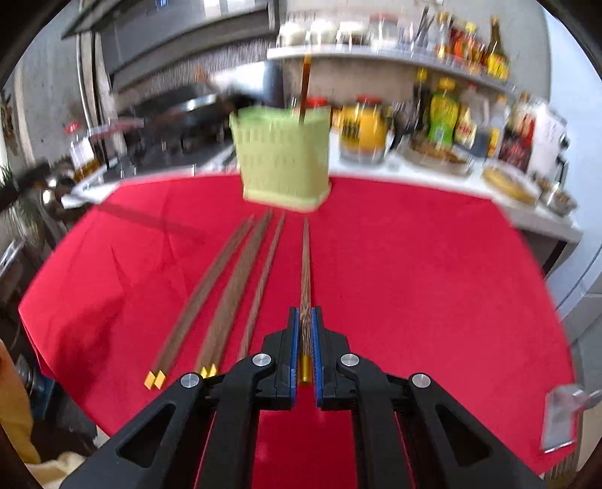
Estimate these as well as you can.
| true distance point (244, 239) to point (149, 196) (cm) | 32.1 |
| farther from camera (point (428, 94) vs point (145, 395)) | point (428, 94) |
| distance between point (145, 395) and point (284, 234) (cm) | 24.9 |
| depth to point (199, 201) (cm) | 38.2 |
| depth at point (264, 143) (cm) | 29.2 |
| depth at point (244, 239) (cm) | 29.5 |
